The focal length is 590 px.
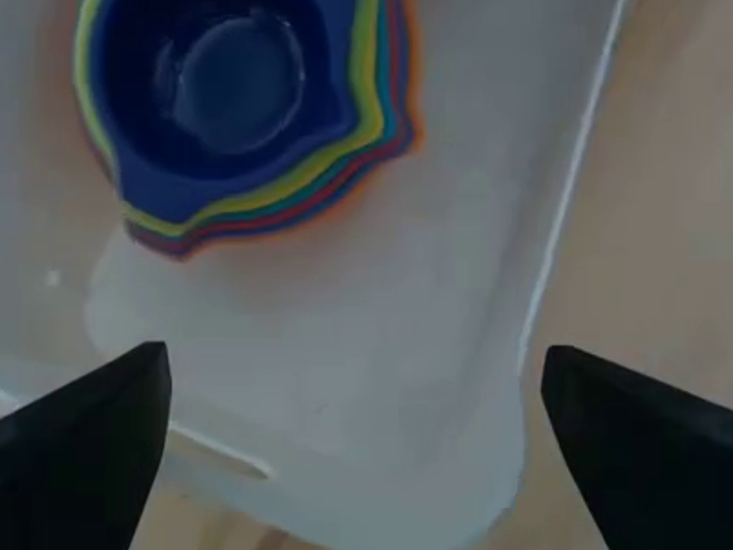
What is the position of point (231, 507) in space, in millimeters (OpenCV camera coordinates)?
(-40, 69, 172)

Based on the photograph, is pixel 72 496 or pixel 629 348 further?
pixel 629 348

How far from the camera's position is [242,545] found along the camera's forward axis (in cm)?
17.0

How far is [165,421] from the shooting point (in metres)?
0.101

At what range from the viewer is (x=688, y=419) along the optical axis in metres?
0.078

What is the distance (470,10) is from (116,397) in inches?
7.27

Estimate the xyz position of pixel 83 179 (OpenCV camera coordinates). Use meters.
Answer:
(-0.095, -0.032, 0.190)

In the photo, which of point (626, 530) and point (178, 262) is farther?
point (178, 262)

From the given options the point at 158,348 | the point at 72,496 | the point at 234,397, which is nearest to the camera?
the point at 72,496

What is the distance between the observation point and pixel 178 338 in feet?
0.607

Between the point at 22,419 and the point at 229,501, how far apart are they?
115 mm

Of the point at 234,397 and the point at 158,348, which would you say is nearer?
the point at 158,348

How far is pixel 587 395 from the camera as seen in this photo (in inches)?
3.76

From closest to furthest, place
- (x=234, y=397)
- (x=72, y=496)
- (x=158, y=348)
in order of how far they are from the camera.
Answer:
(x=72, y=496), (x=158, y=348), (x=234, y=397)

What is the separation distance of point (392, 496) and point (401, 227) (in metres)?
0.081

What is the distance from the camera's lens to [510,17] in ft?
0.684

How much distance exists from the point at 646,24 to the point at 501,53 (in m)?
0.049

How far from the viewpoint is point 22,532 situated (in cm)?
5.8

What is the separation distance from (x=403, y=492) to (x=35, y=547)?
0.125 meters

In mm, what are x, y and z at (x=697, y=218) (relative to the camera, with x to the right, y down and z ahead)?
(101, -17, 190)

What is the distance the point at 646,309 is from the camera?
0.184 meters

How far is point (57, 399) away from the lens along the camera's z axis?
76 millimetres

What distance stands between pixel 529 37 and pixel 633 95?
3.9 cm
